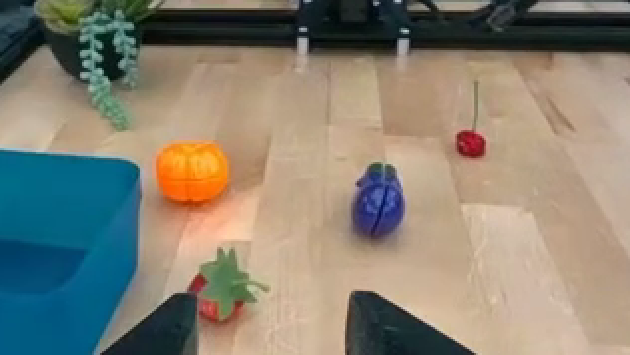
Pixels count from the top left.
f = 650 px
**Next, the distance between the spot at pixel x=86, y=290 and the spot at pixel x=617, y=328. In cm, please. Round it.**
28

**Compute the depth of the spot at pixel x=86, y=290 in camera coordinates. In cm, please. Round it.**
31

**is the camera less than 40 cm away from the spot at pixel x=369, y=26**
No

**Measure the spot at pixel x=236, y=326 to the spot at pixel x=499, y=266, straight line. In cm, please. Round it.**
17

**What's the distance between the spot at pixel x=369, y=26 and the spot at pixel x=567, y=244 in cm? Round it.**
37

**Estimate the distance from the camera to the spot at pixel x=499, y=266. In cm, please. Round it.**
41

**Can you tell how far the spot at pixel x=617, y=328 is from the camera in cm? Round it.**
37

